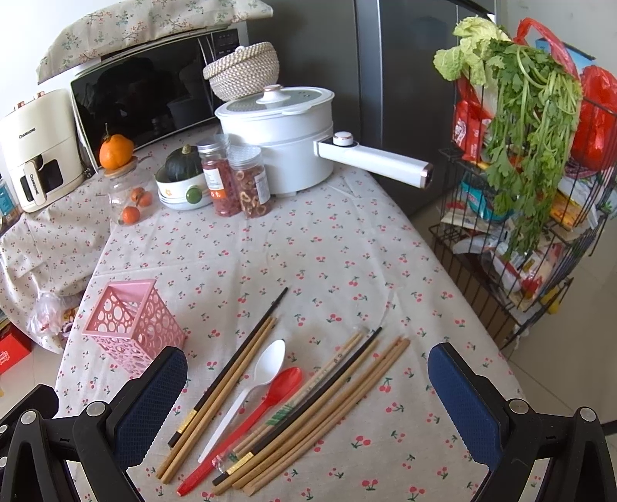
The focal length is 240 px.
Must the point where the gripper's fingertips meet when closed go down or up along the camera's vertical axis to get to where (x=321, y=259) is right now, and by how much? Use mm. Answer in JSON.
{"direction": "up", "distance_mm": 36}

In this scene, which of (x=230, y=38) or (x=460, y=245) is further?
(x=230, y=38)

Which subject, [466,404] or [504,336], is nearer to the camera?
[466,404]

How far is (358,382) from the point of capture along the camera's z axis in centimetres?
27.1

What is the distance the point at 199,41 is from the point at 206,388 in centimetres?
74.2

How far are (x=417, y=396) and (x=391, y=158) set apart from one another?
0.34 metres

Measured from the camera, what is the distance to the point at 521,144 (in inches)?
8.74

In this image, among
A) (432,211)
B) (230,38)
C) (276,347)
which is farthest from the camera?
(432,211)

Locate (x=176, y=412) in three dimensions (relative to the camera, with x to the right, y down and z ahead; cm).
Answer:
(-14.7, 16.8, 25.6)

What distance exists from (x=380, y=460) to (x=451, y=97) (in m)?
1.04

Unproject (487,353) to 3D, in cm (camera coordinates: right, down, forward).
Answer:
(20.5, 10.9, 26.9)

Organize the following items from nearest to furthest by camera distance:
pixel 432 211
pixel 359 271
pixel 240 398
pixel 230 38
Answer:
1. pixel 240 398
2. pixel 359 271
3. pixel 230 38
4. pixel 432 211

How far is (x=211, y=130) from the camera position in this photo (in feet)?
2.35

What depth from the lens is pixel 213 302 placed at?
37.4 centimetres

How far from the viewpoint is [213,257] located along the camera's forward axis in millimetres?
442

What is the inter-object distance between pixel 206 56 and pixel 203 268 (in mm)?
542

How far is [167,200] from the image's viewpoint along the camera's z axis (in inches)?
20.72

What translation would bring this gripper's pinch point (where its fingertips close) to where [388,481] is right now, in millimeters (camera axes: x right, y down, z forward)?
(69, 159, 58)

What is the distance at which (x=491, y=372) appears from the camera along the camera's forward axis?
250 mm

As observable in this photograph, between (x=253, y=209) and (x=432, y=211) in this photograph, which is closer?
(x=253, y=209)

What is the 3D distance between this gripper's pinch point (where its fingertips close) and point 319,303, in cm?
23.2

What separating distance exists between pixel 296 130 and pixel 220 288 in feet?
0.96

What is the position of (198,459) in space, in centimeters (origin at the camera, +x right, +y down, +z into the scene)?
(-11.0, 19.7, 21.4)

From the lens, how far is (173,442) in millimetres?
225

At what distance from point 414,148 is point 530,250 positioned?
0.54 meters

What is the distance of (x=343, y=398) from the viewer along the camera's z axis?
0.26 metres

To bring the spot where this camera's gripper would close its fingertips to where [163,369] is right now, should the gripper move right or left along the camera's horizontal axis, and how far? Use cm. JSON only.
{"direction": "left", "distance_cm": 5.3}
